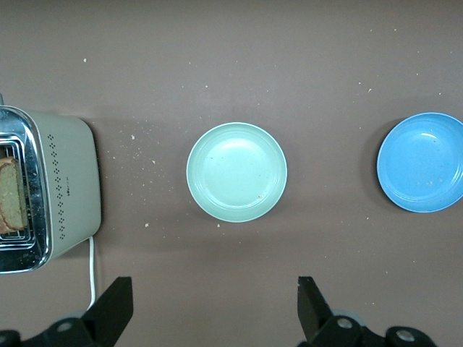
How far is the toaster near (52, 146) from the fingertips, broken down into sideways, up-down and forward-back?
[A] right: 270 mm, then up: 85 mm, then forward: 273 mm
[B] left: 270 mm, then down: 85 mm, then forward: 273 mm
[C] right: 270 mm, then down: 85 mm, then forward: 273 mm
[D] left: 270 mm, then up: 85 mm, then forward: 273 mm
[D] left: 270 mm, then up: 85 mm, then forward: 273 mm
Determine whether the bread slice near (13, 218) is within 270 mm of the end-effector fingertips.
[A] Yes
[B] No
[B] No
